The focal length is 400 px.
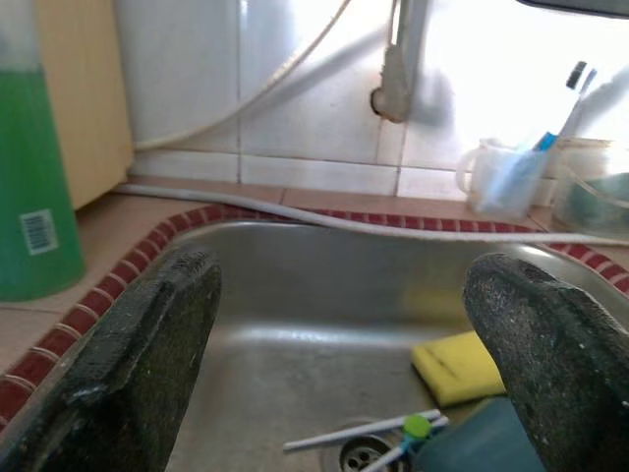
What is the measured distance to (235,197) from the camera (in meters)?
0.410

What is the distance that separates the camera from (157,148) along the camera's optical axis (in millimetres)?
462

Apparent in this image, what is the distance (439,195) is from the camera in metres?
0.480

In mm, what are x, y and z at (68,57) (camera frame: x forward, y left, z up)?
(309, 198, 138)

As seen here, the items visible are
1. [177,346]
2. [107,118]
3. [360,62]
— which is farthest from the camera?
[360,62]

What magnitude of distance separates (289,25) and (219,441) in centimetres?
40.9

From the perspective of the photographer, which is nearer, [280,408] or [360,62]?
[280,408]

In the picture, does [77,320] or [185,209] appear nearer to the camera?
[77,320]

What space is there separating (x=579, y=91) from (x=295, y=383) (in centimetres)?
38.6

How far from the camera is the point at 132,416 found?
0.197 feet

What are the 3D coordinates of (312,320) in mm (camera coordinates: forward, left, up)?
(449, 8, -98)

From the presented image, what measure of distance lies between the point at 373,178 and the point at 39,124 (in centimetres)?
33.7

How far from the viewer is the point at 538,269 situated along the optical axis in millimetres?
87

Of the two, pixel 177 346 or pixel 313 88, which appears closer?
pixel 177 346

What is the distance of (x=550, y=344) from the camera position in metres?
0.072

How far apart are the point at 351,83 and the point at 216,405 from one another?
36.0 centimetres

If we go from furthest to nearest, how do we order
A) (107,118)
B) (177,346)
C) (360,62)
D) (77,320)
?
(360,62)
(107,118)
(77,320)
(177,346)

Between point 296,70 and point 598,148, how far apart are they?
0.306m

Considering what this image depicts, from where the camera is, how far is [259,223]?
40.7 cm

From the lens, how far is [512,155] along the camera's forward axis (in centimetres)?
40.1

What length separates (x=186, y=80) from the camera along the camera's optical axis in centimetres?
43.3

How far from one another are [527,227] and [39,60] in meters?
0.437

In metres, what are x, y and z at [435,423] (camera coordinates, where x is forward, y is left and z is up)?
(0.375, -0.111, -0.181)
